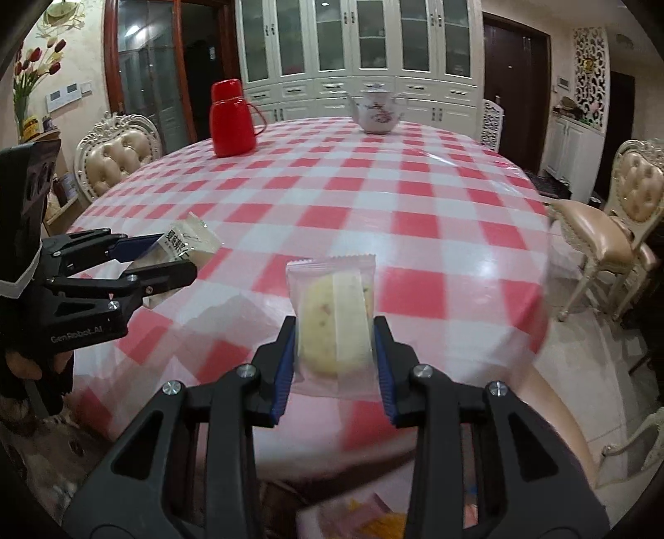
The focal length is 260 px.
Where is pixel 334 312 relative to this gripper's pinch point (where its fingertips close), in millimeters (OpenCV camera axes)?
(-2, -11, -11)

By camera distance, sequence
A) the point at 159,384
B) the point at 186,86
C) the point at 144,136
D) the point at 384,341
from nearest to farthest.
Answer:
the point at 384,341
the point at 159,384
the point at 144,136
the point at 186,86

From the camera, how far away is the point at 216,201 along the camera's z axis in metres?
0.391

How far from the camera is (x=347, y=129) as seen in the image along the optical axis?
785mm

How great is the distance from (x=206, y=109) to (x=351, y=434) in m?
2.777

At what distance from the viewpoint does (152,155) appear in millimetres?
1047

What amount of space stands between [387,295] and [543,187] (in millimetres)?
3401

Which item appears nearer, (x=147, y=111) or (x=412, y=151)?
(x=412, y=151)

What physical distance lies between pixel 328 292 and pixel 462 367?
0.106 meters

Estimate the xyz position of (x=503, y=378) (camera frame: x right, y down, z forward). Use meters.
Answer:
(0.123, 0.088, 0.143)

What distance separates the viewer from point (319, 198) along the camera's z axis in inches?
14.11

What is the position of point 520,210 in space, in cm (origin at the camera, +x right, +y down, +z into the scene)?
(27.6, -7.3, 30.5)

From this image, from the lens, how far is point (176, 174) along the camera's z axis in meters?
0.593

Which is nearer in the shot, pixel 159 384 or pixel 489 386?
pixel 489 386

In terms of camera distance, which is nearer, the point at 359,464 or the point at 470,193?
the point at 359,464

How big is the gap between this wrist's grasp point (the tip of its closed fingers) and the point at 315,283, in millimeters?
27

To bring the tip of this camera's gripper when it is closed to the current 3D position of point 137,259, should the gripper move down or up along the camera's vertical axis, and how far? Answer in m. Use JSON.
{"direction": "up", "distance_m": 0.036}

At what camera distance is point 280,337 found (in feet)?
0.336

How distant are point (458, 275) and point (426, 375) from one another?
162 millimetres

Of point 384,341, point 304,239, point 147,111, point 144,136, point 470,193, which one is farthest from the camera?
point 147,111

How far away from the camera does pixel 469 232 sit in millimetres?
266

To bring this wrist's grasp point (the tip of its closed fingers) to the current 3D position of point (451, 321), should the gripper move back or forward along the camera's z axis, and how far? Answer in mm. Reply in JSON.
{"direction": "forward", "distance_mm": 46}

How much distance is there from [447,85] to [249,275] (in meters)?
2.392

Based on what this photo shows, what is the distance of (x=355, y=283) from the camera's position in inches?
4.97

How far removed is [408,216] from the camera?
0.300 metres

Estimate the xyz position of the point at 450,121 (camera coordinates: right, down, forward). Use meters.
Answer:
(1.037, -1.251, 1.911)

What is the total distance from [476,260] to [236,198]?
1.179ft
